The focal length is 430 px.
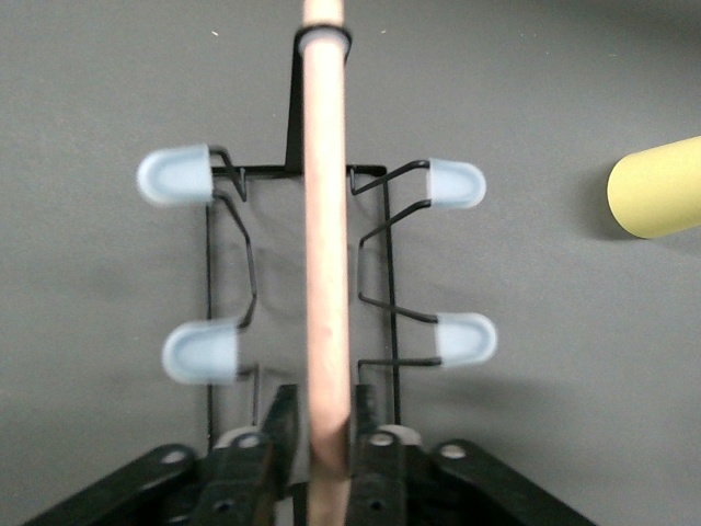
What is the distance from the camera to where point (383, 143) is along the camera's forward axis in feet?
1.081

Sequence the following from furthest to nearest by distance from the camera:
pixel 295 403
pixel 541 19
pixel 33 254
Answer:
pixel 541 19 > pixel 33 254 > pixel 295 403

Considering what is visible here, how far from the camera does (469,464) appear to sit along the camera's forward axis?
10.5cm

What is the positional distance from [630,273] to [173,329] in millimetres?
367

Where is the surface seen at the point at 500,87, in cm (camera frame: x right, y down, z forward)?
(12.1, -15.0, 35.1)

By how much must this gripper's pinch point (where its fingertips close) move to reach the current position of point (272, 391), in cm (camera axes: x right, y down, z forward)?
(-4.7, 2.6, 13.6)

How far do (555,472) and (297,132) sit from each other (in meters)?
0.320

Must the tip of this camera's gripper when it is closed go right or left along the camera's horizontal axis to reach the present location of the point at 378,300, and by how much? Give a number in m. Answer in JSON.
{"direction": "right", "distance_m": 0.029}

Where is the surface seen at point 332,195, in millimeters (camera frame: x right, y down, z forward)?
(-7, -23, 136)

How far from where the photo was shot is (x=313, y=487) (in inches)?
5.46

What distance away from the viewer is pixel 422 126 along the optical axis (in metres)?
0.336

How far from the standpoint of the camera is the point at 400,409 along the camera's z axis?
31.4 cm

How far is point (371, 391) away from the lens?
0.504 feet

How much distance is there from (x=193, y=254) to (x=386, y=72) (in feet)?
0.669

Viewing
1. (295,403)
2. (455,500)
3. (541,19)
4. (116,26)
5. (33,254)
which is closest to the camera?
(455,500)

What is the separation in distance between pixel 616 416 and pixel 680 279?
0.133 metres

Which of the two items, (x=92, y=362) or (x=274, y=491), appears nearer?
(x=274, y=491)

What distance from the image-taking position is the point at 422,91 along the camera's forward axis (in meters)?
0.338

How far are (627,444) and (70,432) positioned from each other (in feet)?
1.362

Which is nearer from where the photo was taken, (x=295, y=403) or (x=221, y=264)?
(x=295, y=403)

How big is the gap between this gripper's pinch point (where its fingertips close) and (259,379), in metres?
0.147

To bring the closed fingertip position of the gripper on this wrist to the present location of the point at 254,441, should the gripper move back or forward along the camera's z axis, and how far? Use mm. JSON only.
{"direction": "back", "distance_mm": 45}

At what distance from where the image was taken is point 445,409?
1.053ft

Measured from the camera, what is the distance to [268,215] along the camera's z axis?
0.311 metres

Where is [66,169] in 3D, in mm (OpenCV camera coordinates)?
(-198, -68, 290)

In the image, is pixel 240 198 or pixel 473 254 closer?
pixel 240 198

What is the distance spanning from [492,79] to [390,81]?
8.8 centimetres
